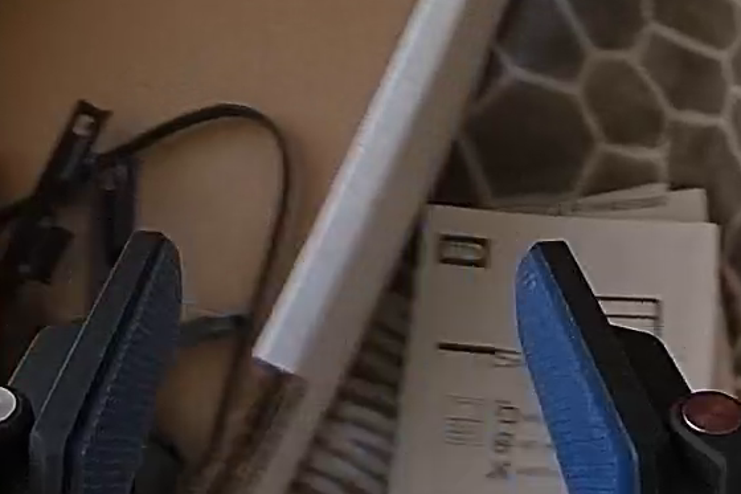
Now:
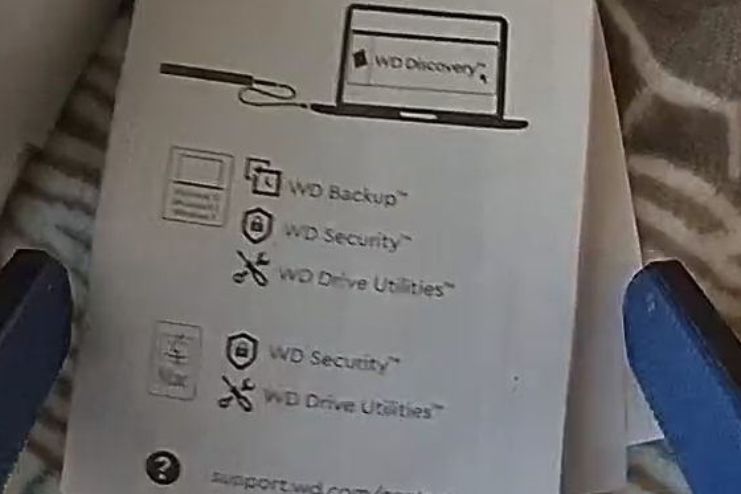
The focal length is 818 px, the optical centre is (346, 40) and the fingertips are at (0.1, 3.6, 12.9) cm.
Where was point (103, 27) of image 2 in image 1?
[382, 303]
